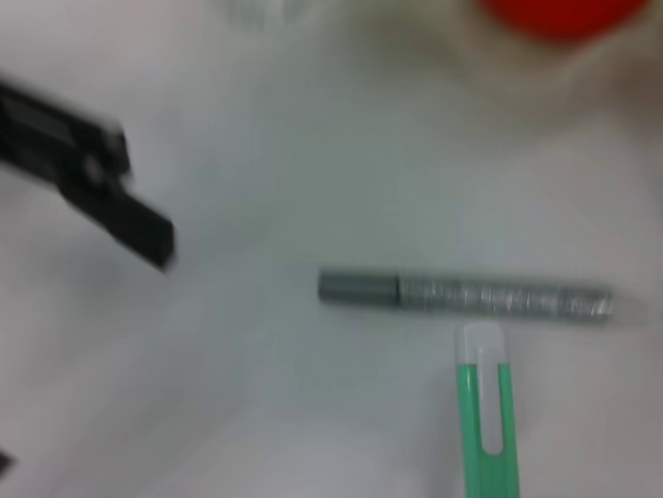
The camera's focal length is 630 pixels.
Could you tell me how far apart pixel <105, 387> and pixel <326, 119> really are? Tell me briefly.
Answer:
In the real scene, pixel <105, 387> and pixel <326, 119> are separated by 0.151 metres, point to point.
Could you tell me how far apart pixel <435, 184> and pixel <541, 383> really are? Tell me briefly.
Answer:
In the real scene, pixel <435, 184> and pixel <541, 383> are separated by 0.093 metres, point to point.
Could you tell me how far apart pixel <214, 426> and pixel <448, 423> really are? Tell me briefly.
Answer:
In the real scene, pixel <214, 426> and pixel <448, 423> are separated by 0.093 metres, point to point.
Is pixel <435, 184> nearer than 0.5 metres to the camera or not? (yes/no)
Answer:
yes
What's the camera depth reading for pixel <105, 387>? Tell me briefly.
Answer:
The distance between the lens and pixel <105, 387> is 0.265 metres.
